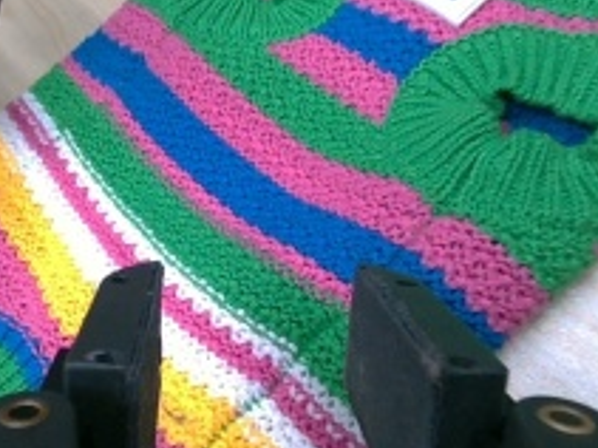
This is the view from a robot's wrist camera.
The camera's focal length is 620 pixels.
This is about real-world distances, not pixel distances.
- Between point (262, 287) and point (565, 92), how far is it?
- 8.5 cm
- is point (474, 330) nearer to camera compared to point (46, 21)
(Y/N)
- Y
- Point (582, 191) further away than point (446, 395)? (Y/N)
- Y
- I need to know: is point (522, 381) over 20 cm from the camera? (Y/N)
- N
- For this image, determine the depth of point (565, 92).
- 15.9 cm
